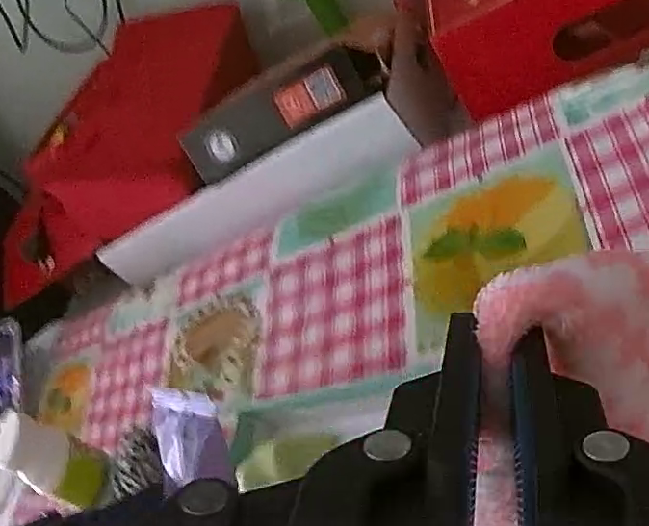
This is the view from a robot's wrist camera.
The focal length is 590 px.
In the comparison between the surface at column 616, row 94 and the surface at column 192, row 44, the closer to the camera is the surface at column 616, row 94.
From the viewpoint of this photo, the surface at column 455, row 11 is 18.0 inches away.
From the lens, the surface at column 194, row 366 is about 18.5 inches away.
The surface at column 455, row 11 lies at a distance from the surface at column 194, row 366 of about 14.4 inches.
